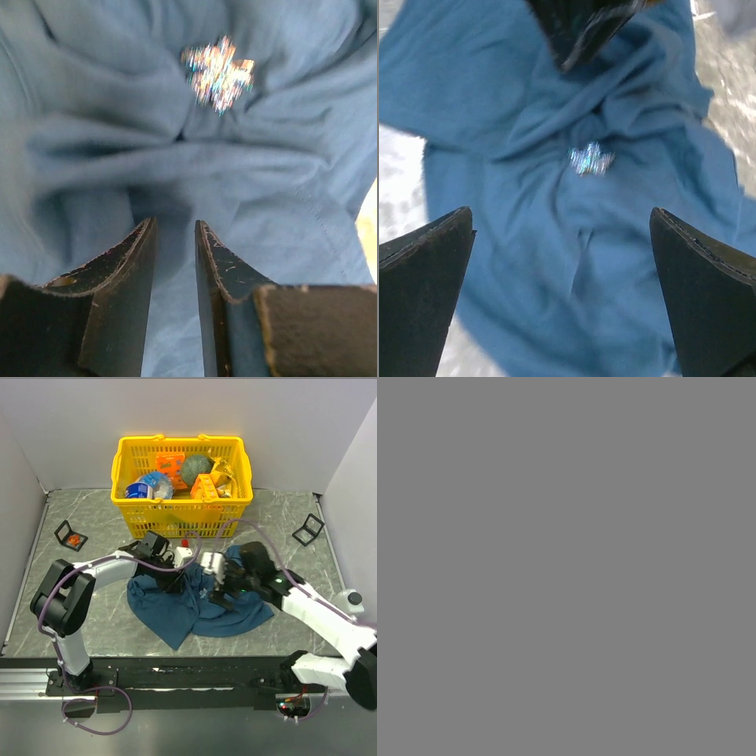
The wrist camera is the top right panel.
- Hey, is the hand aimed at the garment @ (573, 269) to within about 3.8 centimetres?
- no
